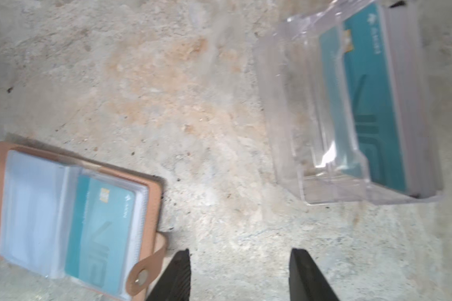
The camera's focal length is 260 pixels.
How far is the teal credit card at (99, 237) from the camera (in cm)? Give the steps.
Physical size ≈ 8.8 cm
Endpoints: (93, 286), (108, 183)
Size in pixels = √((108 − 93)² + (286 − 183)²) = 104 px
Distance from the camera = focal length × physical size ÷ size in pixels = 260 × 8.8 ÷ 104 = 22.0 cm
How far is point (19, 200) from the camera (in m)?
0.236
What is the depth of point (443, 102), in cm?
18.4
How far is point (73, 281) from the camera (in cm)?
23.9
